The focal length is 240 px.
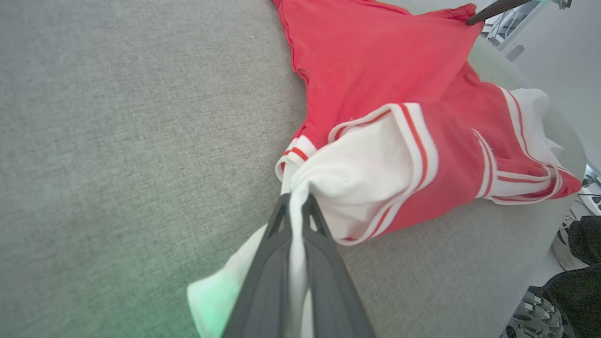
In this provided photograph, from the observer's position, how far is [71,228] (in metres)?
0.106

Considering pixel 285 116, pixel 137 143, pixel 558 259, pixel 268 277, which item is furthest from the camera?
pixel 558 259

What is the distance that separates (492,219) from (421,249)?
0.096 m

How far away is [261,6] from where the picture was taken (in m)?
0.236

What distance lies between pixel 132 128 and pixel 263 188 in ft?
0.268

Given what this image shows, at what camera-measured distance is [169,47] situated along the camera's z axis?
171mm

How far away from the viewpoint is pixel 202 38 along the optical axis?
18.5cm

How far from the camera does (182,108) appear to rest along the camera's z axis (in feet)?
0.488

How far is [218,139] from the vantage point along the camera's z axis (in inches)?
5.79

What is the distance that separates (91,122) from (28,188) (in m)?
0.043

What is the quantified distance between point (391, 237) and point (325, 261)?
0.112 m

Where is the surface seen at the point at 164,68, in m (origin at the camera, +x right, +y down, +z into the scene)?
(-0.093, -0.069, 0.160)

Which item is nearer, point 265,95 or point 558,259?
point 265,95

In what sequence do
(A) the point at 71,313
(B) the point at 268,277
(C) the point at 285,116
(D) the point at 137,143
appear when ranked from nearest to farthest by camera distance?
(B) the point at 268,277 < (A) the point at 71,313 < (D) the point at 137,143 < (C) the point at 285,116

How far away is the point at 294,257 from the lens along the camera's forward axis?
0.070 m

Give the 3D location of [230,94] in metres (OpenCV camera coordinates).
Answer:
(-0.049, -0.052, 0.165)

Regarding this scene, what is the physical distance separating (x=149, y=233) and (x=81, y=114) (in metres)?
0.081

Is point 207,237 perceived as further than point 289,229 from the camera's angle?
Yes

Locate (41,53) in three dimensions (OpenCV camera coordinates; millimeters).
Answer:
(-166, -74, 141)

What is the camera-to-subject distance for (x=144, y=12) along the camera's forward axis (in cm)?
18.5

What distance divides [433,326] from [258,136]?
0.537ft

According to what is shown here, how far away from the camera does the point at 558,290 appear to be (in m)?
0.489

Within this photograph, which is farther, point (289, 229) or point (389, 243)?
point (389, 243)
